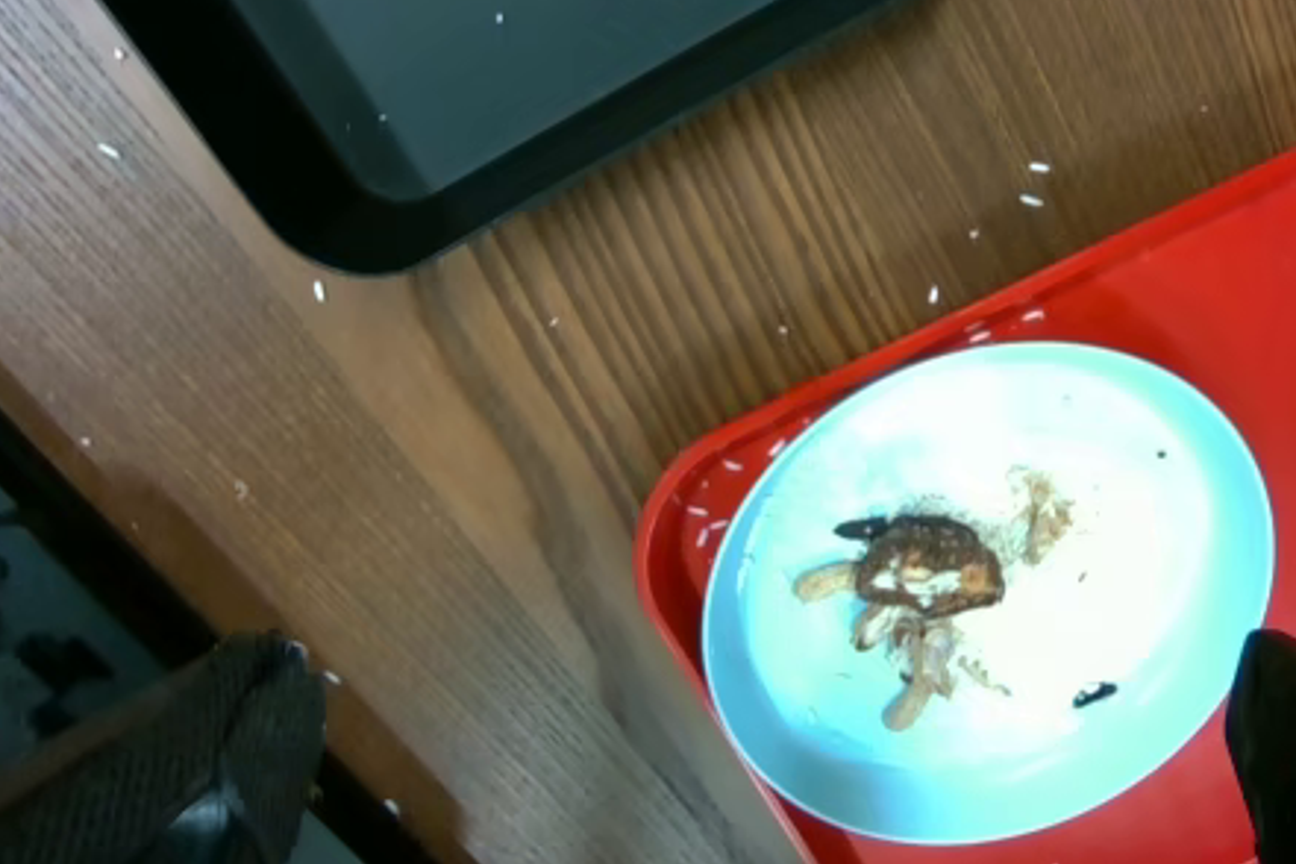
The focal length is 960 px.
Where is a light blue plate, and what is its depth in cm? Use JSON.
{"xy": [1077, 412], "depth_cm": 29.2}
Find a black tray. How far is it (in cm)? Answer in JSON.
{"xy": [371, 227], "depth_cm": 24.3}
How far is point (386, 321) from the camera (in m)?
0.268
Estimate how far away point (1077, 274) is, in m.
0.286
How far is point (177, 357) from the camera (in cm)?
26.5
